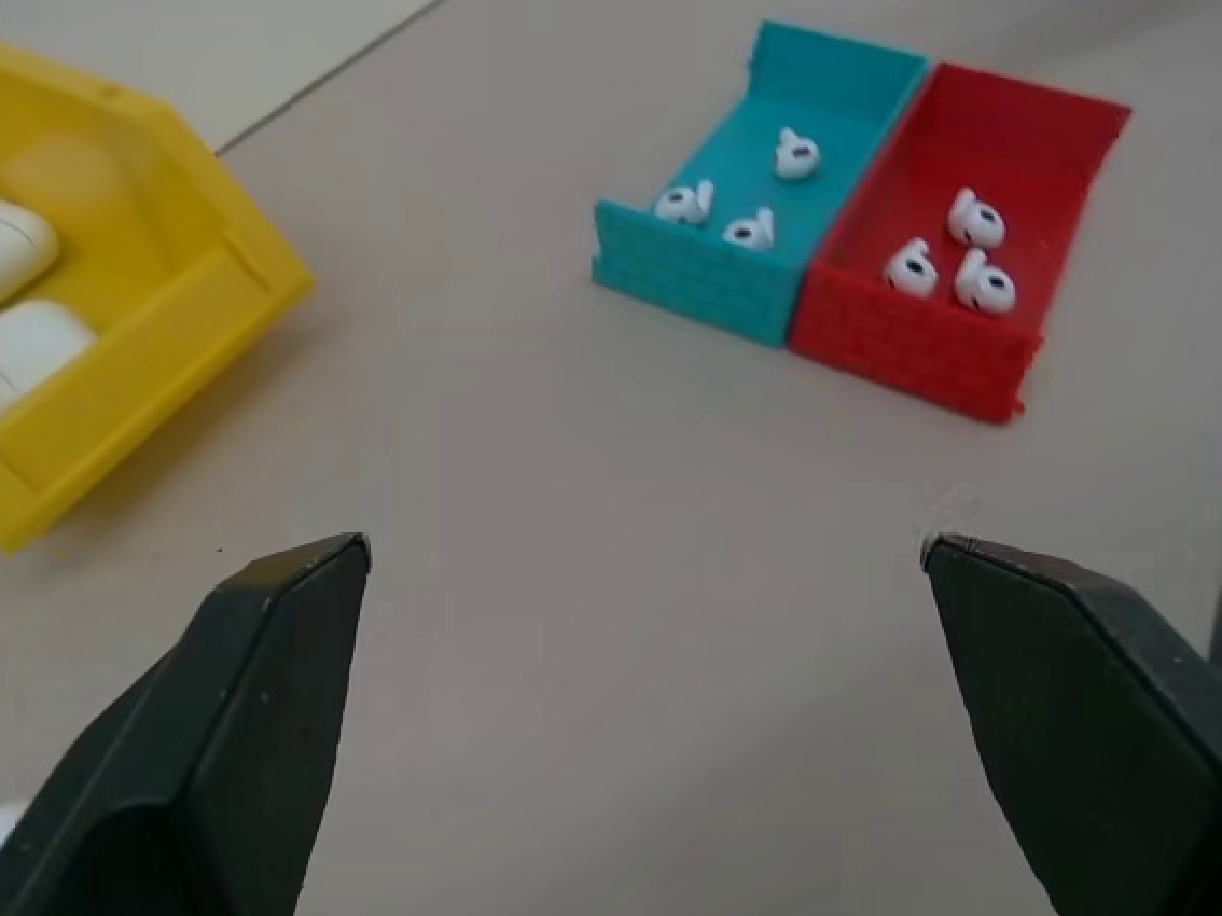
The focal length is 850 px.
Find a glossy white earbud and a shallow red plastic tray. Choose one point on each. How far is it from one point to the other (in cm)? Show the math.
Glossy white earbud: pixel (986, 289), depth ≈ 27.5 cm
Shallow red plastic tray: pixel (957, 354), depth ≈ 24.7 cm
Difference in the image plane ≈ 3.5 cm
Depth difference = 27.5 − 24.7 = 2.8 cm
Total distance = √(difference in the image plane² + depth difference²) = √(3.5² + 2.8²) = 4.5 cm
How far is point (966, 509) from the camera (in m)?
0.234
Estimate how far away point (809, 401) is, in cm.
26.0
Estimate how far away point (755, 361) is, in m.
0.271
